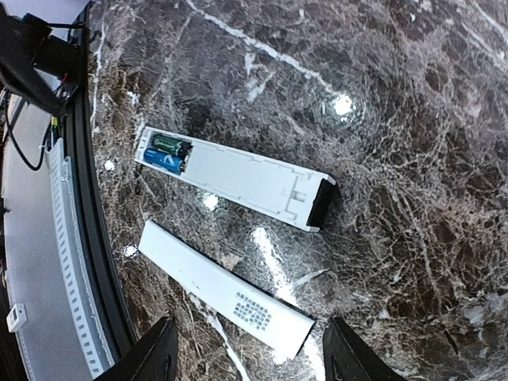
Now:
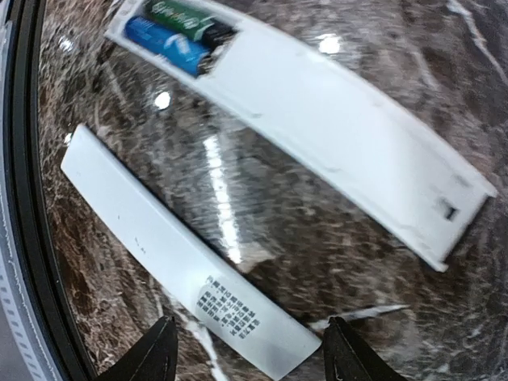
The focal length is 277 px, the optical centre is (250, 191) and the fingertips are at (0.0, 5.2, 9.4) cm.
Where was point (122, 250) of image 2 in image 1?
[165, 282]
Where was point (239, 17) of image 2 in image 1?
[192, 139]
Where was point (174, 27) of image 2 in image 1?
[166, 151]
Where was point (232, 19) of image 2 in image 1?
[189, 140]
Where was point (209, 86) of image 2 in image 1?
[185, 177]
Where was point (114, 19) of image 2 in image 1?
[137, 151]
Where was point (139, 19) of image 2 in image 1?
[149, 150]
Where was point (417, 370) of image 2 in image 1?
[360, 318]
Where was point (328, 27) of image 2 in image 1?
[242, 125]
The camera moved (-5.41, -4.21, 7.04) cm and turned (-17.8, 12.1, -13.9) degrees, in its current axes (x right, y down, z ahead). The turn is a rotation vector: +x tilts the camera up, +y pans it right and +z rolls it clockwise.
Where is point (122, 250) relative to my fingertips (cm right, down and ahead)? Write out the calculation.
Same point in image 1: (165, 282)
Lens distortion: significant, but it mostly cancels in the depth
Without the rotation = (165, 282) rotated by (17.8, -12.1, 13.9) degrees = (90, 166)
Parallax in y = 166 - 250 = -84 px
Pixels from centre = 166 - 191 = -25 px
Depth = (focal length * move down - pixels from centre * move ahead) / parallax = (277 * (-4.21) - (-25) * 7.04) / (-84) = (-1166.17 - (-176)) / (-84) = -990.17 / (-84) = 11.8 cm
Right of the camera ~ -6.0 cm
Down from the camera ~ 2.8 cm
Offset = (right, down, depth) - fingertips = (-6.0, 2.8, 11.8) - (0.0, 5.2, 9.4) = (-6.0, -2.4, 2.4) cm
Between the fingers? no
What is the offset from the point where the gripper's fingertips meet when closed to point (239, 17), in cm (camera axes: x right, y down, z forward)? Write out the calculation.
Same point in image 1: (192, 139)
Lens distortion: significant, but it mostly cancels in the depth
Without the rotation = (192, 139) rotated by (17.8, -12.1, 13.9) degrees = (144, 10)
Parallax in x = 144 - 239 = -95 px
Pixels from centre = 144 - 250 = -106 px
Depth = (focal length * move right - pixels from centre * move ahead) / parallax = (277 * (-5.41) - (-106) * 7.04) / (-95) = (-1498.57 - (-746.24)) / (-95) = -752.33 / (-95) = 7.9 cm
Right of the camera ~ -0.4 cm
Down from the camera ~ -5.8 cm
Offset = (right, down, depth) - fingertips = (-0.4, -5.8, 7.9) - (0.0, 5.2, 9.4) = (-0.4, -11.0, -1.5) cm
Between the fingers? no
